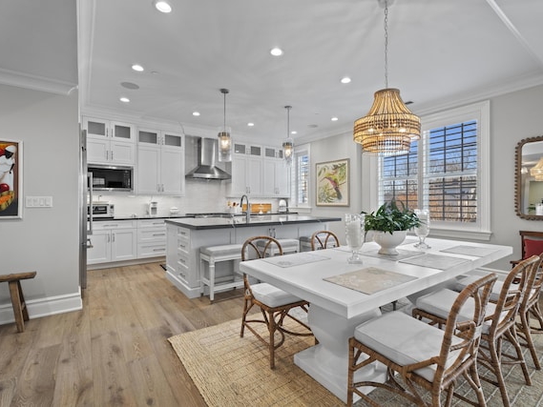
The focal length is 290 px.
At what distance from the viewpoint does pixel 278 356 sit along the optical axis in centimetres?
213

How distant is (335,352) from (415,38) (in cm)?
289

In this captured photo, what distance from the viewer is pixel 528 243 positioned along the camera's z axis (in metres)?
3.38

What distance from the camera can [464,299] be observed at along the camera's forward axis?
1054mm

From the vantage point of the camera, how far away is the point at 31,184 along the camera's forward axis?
297 cm

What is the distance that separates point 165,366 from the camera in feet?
6.79

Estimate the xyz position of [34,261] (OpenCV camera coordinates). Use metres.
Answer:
(-2.33, 0.58, 2.99)

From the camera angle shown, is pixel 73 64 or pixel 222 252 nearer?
pixel 73 64

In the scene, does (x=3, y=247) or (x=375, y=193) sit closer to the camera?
(x=3, y=247)

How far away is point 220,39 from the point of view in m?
2.89

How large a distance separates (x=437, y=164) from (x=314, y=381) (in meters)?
4.02

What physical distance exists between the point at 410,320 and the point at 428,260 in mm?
587

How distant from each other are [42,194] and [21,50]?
1324 mm

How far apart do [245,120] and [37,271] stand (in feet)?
13.2

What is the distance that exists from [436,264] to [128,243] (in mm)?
4842

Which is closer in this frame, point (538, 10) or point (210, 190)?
point (538, 10)

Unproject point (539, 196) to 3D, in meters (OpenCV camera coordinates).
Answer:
(3.33, -0.08, 3.46)

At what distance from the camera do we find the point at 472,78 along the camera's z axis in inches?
143

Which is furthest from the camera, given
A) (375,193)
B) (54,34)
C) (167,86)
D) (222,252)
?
(375,193)

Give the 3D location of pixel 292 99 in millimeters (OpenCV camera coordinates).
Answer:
(339, -1636, 4571)

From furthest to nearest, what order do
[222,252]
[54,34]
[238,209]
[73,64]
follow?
1. [238,209]
2. [222,252]
3. [73,64]
4. [54,34]

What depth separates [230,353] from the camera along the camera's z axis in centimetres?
220

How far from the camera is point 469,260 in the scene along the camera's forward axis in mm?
1922
